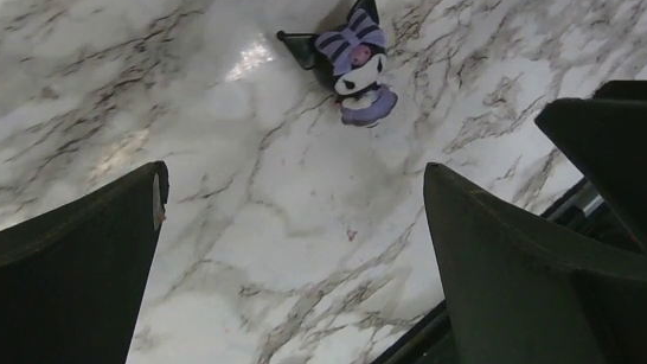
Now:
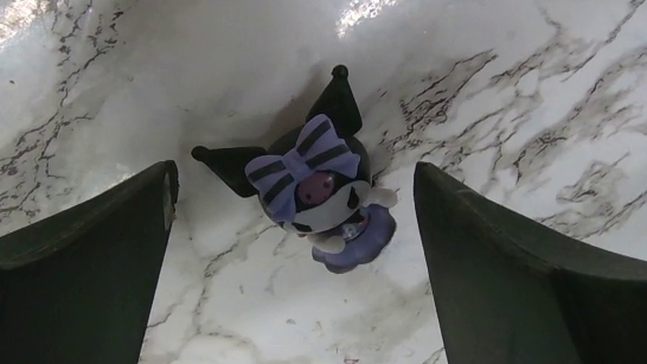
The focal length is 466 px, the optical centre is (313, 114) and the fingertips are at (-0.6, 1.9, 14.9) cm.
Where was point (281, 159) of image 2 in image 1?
[340, 33]
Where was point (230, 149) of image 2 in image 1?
[300, 34]
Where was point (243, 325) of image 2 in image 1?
[281, 195]
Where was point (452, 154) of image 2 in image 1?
[421, 63]
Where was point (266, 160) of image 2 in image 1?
[329, 34]
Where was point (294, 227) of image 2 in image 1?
[344, 83]
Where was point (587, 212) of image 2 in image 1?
[500, 115]
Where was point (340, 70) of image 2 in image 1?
out of view
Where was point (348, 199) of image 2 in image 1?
[377, 65]
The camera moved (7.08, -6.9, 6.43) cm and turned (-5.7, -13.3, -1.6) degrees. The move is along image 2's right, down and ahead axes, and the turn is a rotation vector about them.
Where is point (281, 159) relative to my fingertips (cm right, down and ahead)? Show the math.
Same point in image 1: (340, 33)
Lens distortion: small
Without the rotation = (340, 33) rotated by (5.7, 13.3, 1.6) degrees = (457, -18)
Shift in y = -18 − 159 = -177 px
Pixels from centre = -18 − 114 = -132 px
Depth = (focal length × move down − pixels from centre × move ahead) / shift = (466 × (-6.9) − (-132) × 6.43) / (-177) = (-3215.4 − (-848.76)) / (-177) = -2366.64 / (-177) = 13.4 cm
Right of the camera = (x − centre x) × depth / focal length = (281 − 313) × 13.4 / 466 = -0.9 cm
Down from the camera = (y − centre y) × depth / focal length = (159 − 114) × 13.4 / 466 = 1.3 cm
Offset = (right, down, depth) − fingertips = (-0.9, 1.3, 13.4) − (-0.6, 1.9, 14.9) = (-0.3, -0.6, -1.5) cm
Between the fingers? maybe
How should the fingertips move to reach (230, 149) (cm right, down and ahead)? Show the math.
Same point in image 1: (300, 34)
Lens distortion: small
Without the rotation = (300, 34) rotated by (5.7, 13.3, 1.6) degrees = (414, -16)
Shift in x = 414 − 230 = 184 px
Pixels from centre = 414 − 313 = 101 px
Depth = (focal length × move right − pixels from centre × move ahead) / shift = (466 × 7.08 − 101 × 6.43) / 184 = (3299.28 − 649.43) / 184 = 2649.85 / 184 = 14.4 cm
Right of the camera = (x − centre x) × depth / focal length = (230 − 313) × 14.4 / 466 = -2.6 cm
Down from the camera = (y − centre y) × depth / focal length = (149 − 114) × 14.4 / 466 = 1.1 cm
Offset = (right, down, depth) − fingertips = (-2.6, 1.1, 14.4) − (-0.6, 1.9, 14.9) = (-2.0, -0.8, -0.5) cm
Between the fingers? yes
